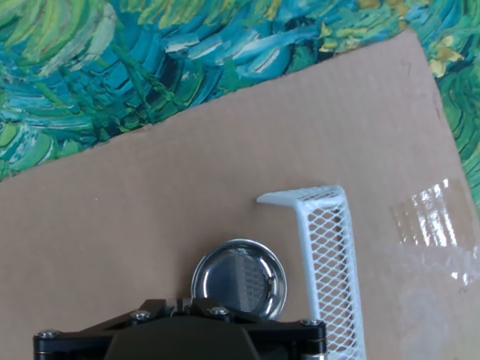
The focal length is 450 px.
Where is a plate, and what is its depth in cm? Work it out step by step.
Position in the image: (239, 282)
Endpoints: (199, 263), (286, 287)
Apparent span = √((286 - 199)² + (287 - 263)²) = 90 px
Actual span ≈ 5.9 cm
Depth = focal length · actual span / apparent span = 450 · 5.9 / 90 = 29.5 cm
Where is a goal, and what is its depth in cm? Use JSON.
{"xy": [323, 262], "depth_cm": 30.0}
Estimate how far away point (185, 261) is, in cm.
28.6
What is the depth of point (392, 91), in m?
0.312
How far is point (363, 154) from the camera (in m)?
0.309
